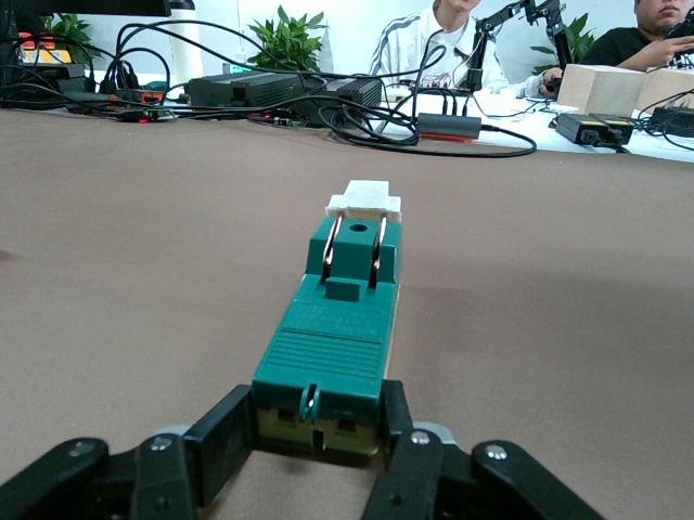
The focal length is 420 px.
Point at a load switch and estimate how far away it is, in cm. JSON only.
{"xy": [335, 325], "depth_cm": 16.3}
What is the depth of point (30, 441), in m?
0.149
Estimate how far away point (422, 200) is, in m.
0.377
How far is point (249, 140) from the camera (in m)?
0.559
